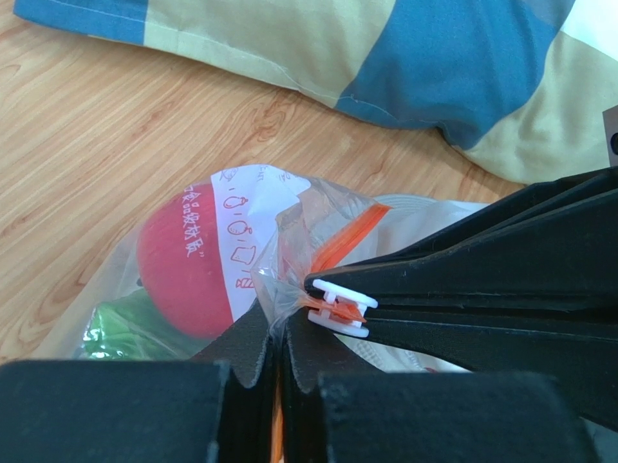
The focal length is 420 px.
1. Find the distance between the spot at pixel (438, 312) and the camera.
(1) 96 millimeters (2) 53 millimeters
1
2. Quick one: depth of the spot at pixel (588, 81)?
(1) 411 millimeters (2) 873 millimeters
1
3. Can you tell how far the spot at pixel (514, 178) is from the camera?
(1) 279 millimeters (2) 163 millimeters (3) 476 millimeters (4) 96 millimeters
3
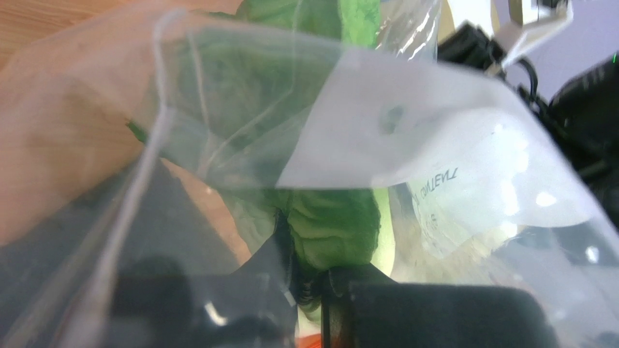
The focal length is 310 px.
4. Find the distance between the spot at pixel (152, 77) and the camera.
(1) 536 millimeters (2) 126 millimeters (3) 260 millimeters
3
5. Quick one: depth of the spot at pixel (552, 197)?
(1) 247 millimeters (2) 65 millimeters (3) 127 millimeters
1
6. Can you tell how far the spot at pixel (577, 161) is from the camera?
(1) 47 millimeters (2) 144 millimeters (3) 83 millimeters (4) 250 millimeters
4
